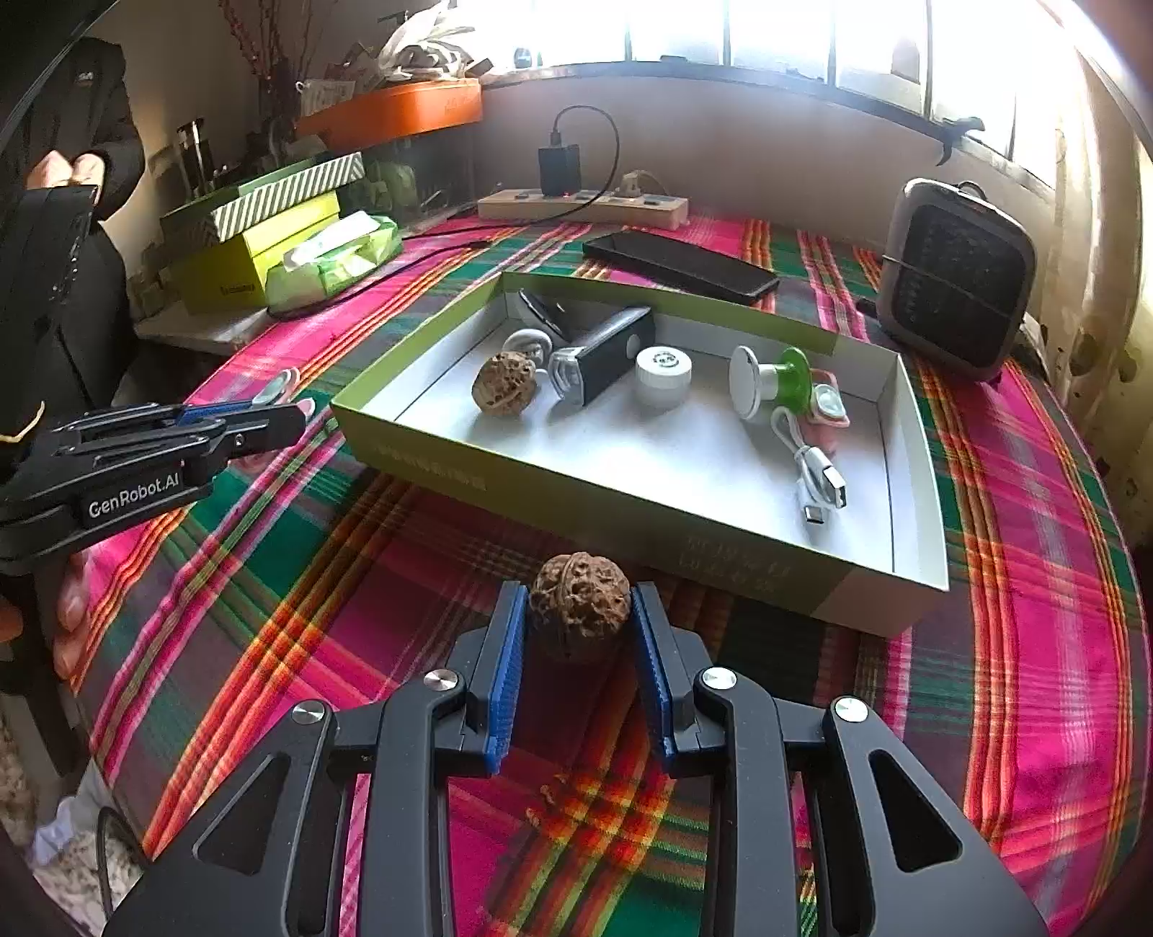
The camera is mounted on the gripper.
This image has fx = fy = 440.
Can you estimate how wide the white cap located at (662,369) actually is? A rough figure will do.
25 mm

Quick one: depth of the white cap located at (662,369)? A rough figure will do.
197 mm

